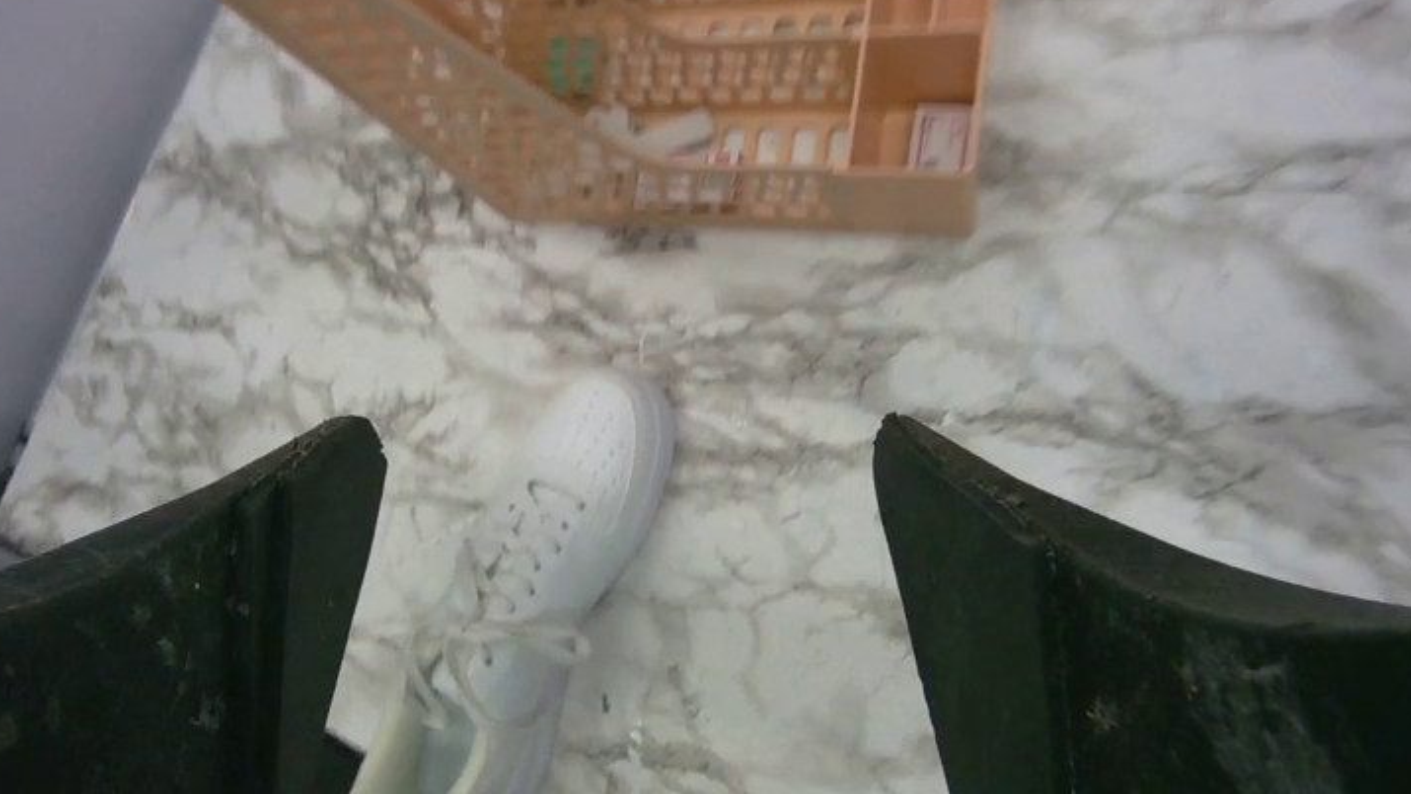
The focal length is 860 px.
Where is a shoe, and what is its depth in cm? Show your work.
Position in the image: (466, 735)
Edges: (452, 566), (581, 621)
Apparent size = √((581 - 452)² + (621 - 566)²) = 140 px
Real size ≈ 7.7 cm
Depth = focal length · real size / apparent size = 860 · 7.7 / 140 = 47.3 cm
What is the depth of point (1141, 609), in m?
0.068
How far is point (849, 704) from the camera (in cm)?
45.7
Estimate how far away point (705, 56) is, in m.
0.516
